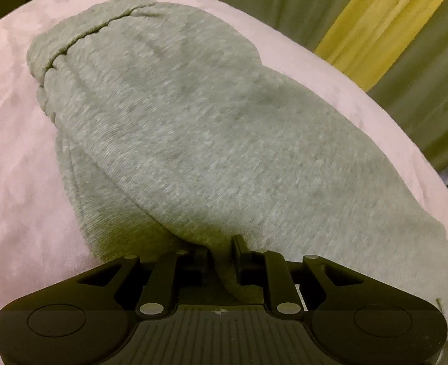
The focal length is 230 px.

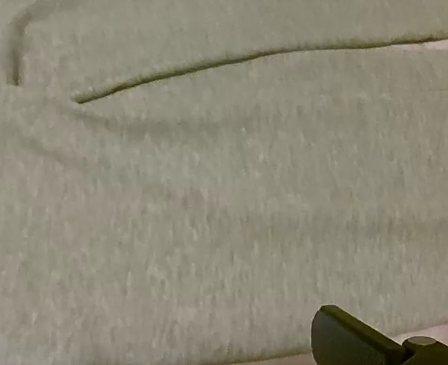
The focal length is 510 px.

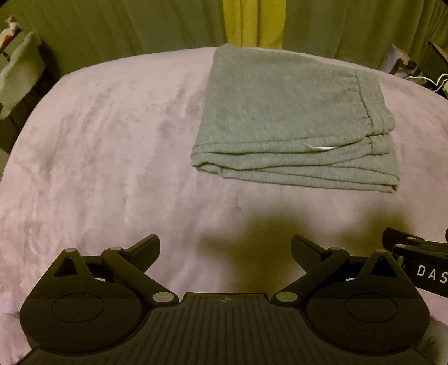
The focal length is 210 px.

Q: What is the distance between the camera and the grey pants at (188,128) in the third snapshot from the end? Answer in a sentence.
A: The camera is separated from the grey pants at (188,128) in the third snapshot from the end by 6.5 inches.
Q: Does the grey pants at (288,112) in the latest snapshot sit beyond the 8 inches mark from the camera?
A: yep
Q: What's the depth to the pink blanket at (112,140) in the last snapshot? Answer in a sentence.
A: Relative to the camera, the pink blanket at (112,140) in the last snapshot sits at a depth of 14.3 inches.
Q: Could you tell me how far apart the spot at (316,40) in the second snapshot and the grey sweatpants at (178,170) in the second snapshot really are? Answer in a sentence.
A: distance from the spot at (316,40) in the second snapshot to the grey sweatpants at (178,170) in the second snapshot is roughly 6.3 inches
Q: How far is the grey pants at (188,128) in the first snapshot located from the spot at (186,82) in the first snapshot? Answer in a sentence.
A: From the grey pants at (188,128) in the first snapshot to the spot at (186,82) in the first snapshot it is 1.9 inches.
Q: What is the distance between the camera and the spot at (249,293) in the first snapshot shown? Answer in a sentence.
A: The z-distance from the camera to the spot at (249,293) in the first snapshot shown is 5.0 inches.
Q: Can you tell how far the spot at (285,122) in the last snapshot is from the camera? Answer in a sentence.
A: The spot at (285,122) in the last snapshot lies at roughly 11.6 inches from the camera.
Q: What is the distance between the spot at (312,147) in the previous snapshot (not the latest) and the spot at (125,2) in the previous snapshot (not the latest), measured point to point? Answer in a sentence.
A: The straight-line distance between the spot at (312,147) in the previous snapshot (not the latest) and the spot at (125,2) in the previous snapshot (not the latest) is 8.1 inches.
